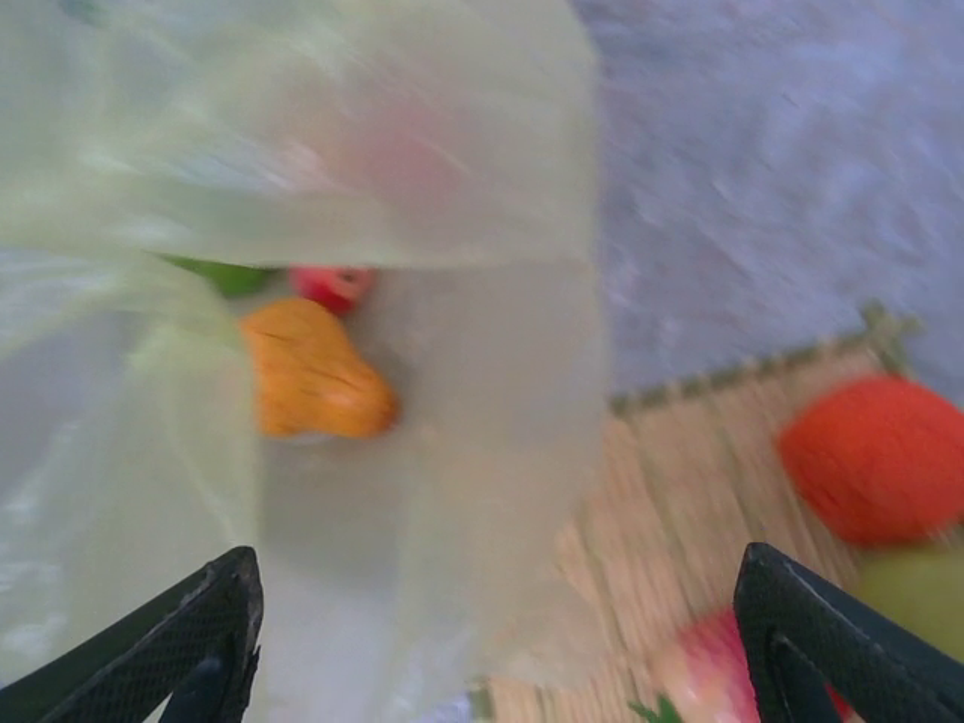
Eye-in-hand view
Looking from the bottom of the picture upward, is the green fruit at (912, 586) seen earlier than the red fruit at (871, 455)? yes
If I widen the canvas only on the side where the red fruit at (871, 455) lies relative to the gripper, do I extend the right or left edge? right
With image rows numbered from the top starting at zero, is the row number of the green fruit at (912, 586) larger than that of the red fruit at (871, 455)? yes
